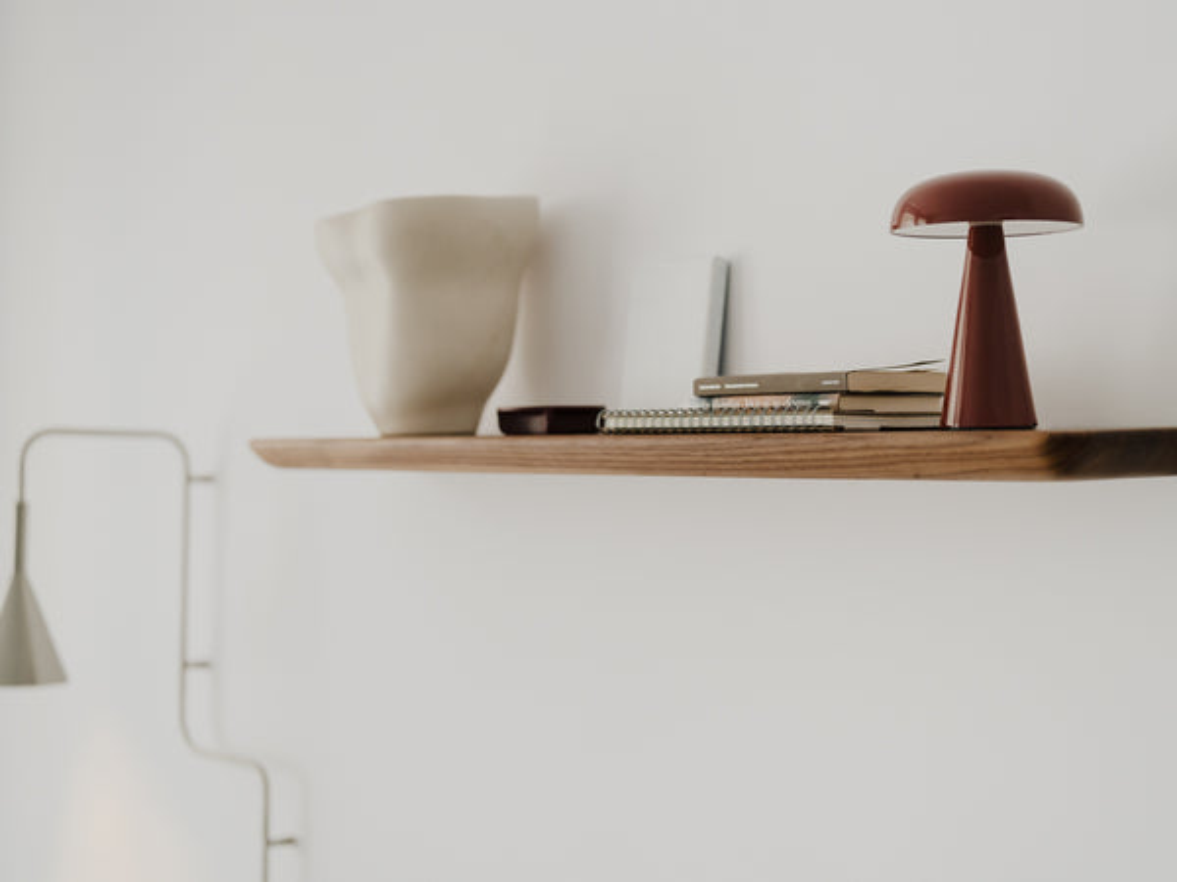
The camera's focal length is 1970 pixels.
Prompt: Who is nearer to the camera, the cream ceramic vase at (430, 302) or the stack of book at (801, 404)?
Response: The stack of book.

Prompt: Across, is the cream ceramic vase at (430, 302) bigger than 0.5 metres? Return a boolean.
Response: False

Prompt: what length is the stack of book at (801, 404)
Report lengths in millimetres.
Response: Roughly 305 millimetres.

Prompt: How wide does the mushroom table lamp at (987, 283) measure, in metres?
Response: Roughly 0.156 metres.

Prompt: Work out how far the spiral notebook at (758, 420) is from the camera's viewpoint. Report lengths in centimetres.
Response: Roughly 173.8 centimetres.

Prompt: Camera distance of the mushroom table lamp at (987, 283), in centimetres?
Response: Roughly 166.8 centimetres.

